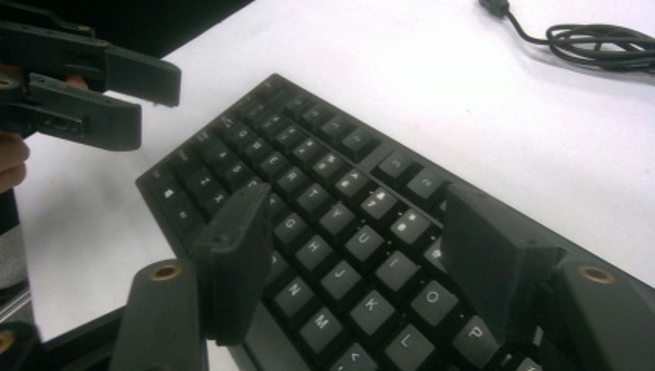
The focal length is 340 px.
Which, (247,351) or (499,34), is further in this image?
(499,34)

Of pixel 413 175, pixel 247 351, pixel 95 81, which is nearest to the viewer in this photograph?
pixel 247 351

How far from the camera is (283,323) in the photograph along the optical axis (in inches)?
5.57

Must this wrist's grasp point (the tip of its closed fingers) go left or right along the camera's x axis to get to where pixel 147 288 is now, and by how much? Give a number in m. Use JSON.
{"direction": "left", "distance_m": 0.041}

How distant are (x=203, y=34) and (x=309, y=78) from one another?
173 millimetres

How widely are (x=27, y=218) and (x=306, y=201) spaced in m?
0.24

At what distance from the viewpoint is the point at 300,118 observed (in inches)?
8.19

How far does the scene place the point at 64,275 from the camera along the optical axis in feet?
0.69

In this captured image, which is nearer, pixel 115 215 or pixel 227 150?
pixel 227 150

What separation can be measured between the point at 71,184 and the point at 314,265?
23.3 cm

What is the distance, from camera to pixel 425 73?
9.32 inches

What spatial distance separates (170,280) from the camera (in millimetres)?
63

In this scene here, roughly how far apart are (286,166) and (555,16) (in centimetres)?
22.2

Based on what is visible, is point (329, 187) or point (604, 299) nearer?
point (604, 299)

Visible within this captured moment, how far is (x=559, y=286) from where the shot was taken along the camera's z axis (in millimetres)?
65

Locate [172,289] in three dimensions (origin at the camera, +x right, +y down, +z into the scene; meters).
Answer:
(-0.028, 0.019, 0.060)

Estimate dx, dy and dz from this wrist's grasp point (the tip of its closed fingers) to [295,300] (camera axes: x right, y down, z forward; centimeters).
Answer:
(-2.2, 4.0, 2.8)

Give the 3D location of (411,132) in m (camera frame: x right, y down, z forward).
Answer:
(0.053, -0.034, 0.207)

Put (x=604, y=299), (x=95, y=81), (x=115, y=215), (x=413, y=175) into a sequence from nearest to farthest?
(x=604, y=299) < (x=413, y=175) < (x=95, y=81) < (x=115, y=215)

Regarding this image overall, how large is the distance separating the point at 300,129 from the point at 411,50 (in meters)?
0.12

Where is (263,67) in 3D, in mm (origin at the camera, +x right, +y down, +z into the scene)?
(-55, -105, 295)

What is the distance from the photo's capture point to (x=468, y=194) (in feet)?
0.30

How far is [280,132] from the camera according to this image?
21.0 centimetres

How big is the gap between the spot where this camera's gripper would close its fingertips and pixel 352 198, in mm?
50

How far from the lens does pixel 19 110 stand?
5.62 inches

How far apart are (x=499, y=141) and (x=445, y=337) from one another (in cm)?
11.8

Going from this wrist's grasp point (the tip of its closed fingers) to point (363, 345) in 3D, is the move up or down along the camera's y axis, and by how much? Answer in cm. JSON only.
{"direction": "down", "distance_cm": 5.2}
